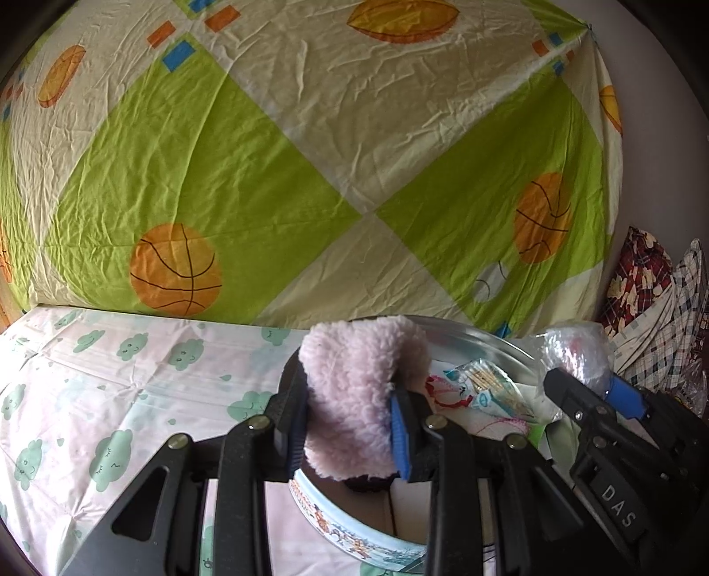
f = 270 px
1. Where along the depth axis is the spot at pixel <248, 141>, counting from the camera?
24.5 centimeters
2. How far off is the spot at pixel <174, 235> from whoever took this picture?
28.0 centimeters
3. At what distance from the camera does the spot at pixel <402, 80> appear?
23.2 centimeters
